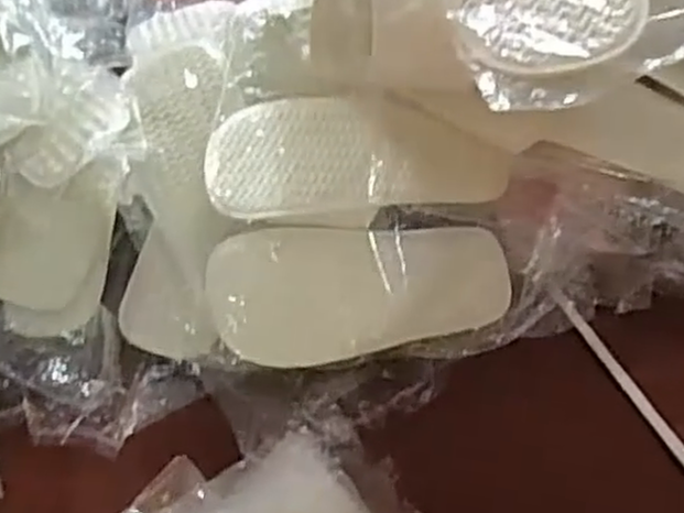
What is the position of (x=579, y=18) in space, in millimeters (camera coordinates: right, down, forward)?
(137, -137, 478)

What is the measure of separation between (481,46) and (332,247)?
0.621ft

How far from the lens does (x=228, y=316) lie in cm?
59.6

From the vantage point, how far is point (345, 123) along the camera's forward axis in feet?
2.108

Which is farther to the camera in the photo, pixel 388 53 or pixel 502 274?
pixel 502 274

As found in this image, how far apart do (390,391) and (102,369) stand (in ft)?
0.726

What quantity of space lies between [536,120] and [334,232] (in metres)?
0.173

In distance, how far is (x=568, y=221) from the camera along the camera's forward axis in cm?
63.9

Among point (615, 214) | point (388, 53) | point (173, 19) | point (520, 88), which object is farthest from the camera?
point (173, 19)

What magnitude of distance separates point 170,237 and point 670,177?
0.385 metres

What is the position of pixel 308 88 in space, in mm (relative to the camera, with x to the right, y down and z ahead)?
(-26, -131, 646)

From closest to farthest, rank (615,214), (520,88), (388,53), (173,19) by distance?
(520,88)
(388,53)
(615,214)
(173,19)

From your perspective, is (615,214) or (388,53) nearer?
(388,53)

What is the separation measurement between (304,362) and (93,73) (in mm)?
288

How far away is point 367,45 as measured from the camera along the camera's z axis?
58.7 centimetres

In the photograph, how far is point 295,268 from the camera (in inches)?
23.69

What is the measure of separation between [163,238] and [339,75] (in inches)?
7.31

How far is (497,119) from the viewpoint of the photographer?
625 mm

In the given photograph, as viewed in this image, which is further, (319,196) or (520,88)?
(319,196)

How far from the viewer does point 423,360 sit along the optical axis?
63.4cm

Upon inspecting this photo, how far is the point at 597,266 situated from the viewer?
68.4 centimetres

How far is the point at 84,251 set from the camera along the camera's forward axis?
0.662m

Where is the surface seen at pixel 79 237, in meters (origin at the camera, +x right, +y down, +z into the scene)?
(-0.209, -0.016, 0.658)
